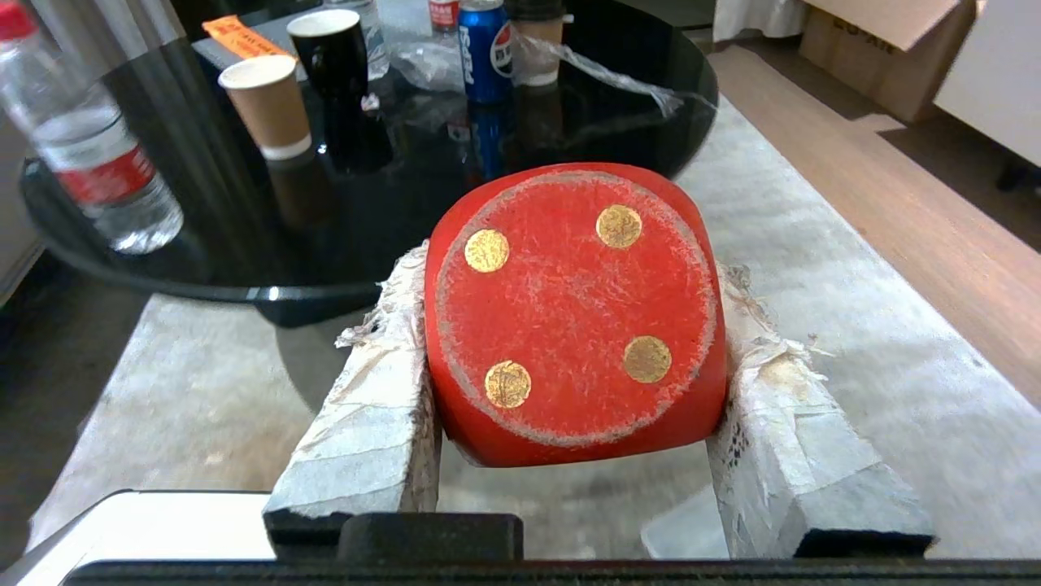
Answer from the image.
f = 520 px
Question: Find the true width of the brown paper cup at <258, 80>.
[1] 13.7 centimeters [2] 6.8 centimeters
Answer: 2

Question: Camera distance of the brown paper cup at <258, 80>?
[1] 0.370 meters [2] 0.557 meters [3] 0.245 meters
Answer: 2

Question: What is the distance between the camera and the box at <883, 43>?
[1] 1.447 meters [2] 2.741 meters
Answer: 1

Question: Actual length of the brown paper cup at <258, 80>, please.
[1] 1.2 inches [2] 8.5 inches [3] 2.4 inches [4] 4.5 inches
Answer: 4

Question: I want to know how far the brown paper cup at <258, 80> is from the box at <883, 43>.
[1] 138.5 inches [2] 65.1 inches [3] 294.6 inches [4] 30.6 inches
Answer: 2

